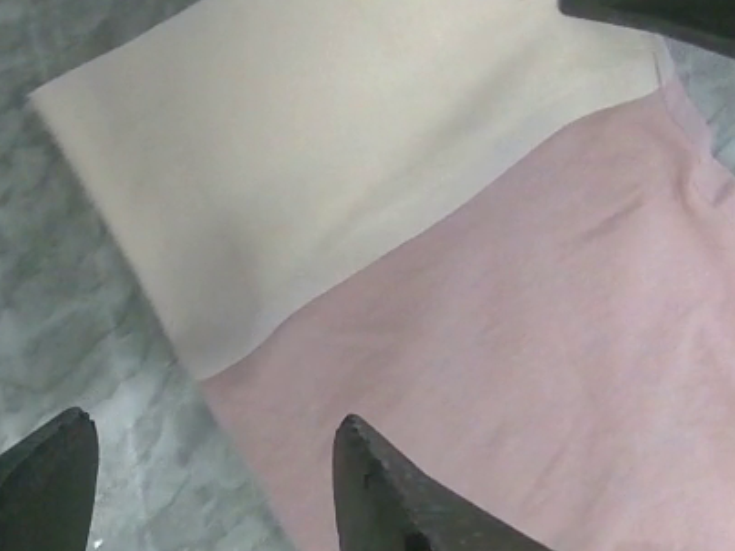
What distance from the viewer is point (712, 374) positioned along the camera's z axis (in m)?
0.266

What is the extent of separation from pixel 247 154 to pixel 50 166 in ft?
0.150

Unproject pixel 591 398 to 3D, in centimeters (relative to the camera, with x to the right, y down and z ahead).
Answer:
(6.6, 3.7, 24.6)

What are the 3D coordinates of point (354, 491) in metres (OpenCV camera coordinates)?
(-0.002, 0.033, 0.119)

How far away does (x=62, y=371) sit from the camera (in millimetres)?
175

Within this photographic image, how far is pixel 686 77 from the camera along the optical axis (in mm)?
240

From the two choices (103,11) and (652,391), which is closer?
(103,11)

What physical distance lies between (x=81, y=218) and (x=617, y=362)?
16.3cm

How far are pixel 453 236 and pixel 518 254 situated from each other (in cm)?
2.2

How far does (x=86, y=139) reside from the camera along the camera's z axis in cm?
16.9

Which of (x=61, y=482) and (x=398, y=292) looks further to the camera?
(x=398, y=292)

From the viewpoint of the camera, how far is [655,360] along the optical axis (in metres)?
0.254

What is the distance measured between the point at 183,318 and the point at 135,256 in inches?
0.75

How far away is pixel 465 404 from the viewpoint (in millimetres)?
226

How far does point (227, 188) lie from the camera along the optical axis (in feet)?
0.609

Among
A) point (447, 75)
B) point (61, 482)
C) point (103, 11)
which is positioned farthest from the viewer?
point (447, 75)

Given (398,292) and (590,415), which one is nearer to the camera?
(398,292)

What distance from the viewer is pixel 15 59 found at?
160mm

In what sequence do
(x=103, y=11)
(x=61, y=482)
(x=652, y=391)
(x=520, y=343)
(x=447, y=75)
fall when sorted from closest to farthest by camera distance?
(x=61, y=482) → (x=103, y=11) → (x=447, y=75) → (x=520, y=343) → (x=652, y=391)

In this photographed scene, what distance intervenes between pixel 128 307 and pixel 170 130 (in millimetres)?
42

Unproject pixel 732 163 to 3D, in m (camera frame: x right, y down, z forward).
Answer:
(0.106, -0.032, 0.254)

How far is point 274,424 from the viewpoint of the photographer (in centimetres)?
20.1
